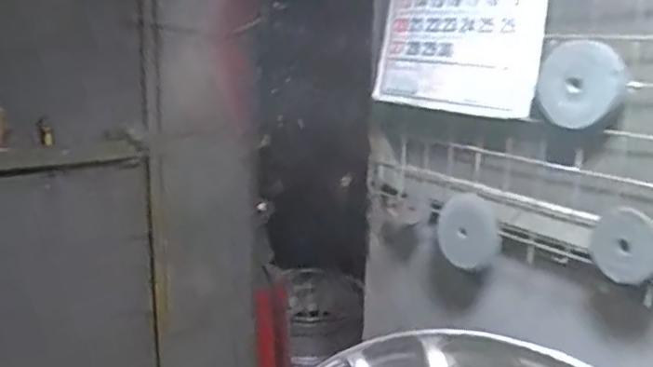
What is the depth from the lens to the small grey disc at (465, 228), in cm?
92.7
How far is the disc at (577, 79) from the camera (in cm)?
74.8
